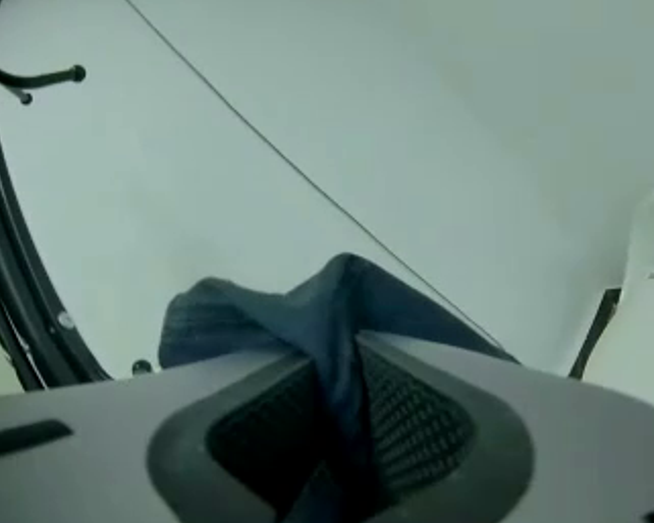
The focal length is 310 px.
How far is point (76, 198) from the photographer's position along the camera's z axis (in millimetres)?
682

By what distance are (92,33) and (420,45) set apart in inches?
47.91

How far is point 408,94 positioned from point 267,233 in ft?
2.21

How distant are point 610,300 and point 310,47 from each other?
1.56 meters

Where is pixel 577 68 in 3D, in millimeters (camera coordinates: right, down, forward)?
(755, -534, 626)

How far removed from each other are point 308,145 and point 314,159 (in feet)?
0.15

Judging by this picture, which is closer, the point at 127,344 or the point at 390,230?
the point at 127,344

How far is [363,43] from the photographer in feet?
3.00

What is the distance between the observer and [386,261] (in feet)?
2.79

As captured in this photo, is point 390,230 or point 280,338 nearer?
point 280,338

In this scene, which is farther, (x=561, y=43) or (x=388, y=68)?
(x=388, y=68)

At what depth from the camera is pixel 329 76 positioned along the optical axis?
870 millimetres

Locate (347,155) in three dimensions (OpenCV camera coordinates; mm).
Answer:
(58, -306, 855)

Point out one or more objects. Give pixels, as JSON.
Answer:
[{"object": "cloth", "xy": [302, 310]}]

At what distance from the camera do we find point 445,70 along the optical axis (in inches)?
38.59

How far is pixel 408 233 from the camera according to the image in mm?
874

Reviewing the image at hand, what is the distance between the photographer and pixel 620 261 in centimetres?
94.6

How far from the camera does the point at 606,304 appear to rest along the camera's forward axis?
103.5 centimetres
